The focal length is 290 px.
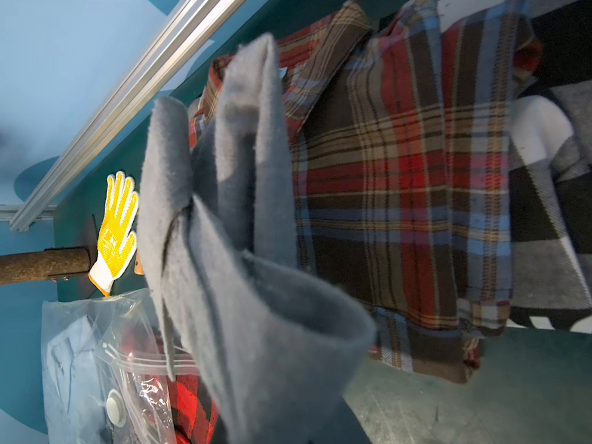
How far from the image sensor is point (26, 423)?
677mm

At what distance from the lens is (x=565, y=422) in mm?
203

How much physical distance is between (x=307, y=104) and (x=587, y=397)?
23.6 cm

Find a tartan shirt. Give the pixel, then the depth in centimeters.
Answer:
(398,184), 19.0 centimeters

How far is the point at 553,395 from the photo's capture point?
20.5 centimetres

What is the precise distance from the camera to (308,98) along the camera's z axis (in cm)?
22.3

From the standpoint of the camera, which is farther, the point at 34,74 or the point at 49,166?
the point at 49,166

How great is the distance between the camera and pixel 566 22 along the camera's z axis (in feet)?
0.573

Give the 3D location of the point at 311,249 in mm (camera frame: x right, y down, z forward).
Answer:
(10, 20, 239)

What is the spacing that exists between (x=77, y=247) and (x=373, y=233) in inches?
26.53

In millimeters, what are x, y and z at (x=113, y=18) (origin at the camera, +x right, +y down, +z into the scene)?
(-215, -223, 300)

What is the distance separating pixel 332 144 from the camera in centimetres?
21.5

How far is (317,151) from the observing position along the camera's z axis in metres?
0.223

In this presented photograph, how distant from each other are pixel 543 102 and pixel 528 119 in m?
0.011

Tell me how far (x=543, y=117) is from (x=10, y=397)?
3.600ft

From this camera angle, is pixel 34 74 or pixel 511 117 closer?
pixel 511 117

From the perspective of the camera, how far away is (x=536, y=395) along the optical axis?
0.685 feet

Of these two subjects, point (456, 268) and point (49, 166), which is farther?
point (49, 166)
